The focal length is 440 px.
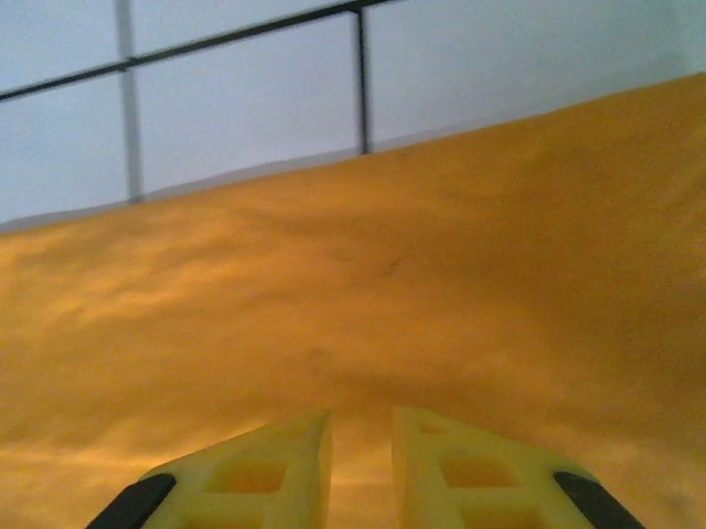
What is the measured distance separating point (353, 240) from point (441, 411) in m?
0.06

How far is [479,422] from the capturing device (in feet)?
0.42

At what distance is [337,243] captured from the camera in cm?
14.0

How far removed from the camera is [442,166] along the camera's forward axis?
0.415 feet

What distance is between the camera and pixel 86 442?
0.626 ft

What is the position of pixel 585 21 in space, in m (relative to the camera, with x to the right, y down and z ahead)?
(0.060, -0.064, 0.112)

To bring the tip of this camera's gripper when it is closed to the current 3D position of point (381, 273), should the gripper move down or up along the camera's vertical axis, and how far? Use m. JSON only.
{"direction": "up", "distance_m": 0.033}

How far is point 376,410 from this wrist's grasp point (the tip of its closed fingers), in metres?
0.05

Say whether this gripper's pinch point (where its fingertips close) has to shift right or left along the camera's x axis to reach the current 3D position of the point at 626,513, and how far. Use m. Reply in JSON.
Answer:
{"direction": "right", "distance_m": 0.032}

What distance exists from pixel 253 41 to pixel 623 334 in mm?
146

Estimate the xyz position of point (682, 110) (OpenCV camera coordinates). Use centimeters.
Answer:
(7.7, -3.7, 10.1)

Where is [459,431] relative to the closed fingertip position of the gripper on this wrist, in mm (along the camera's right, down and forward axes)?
(17, -6, -16)

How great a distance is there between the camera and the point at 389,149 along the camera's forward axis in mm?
134

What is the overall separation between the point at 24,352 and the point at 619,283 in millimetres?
243

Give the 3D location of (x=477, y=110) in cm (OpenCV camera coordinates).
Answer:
(3.5, -4.5, 12.3)

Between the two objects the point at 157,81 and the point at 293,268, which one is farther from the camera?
the point at 157,81

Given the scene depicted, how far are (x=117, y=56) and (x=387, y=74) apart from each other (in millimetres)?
116

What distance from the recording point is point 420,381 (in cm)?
13.3

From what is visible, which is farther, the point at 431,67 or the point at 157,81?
the point at 157,81

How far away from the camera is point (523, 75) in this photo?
0.12m

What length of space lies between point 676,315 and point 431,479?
0.09 metres

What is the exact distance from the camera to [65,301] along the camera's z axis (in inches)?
7.44

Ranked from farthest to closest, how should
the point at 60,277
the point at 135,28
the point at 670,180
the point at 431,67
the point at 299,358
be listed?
the point at 60,277 → the point at 135,28 → the point at 299,358 → the point at 431,67 → the point at 670,180

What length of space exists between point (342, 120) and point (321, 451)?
0.10 metres

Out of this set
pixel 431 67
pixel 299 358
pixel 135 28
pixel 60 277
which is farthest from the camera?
pixel 60 277

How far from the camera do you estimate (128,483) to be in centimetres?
18.2
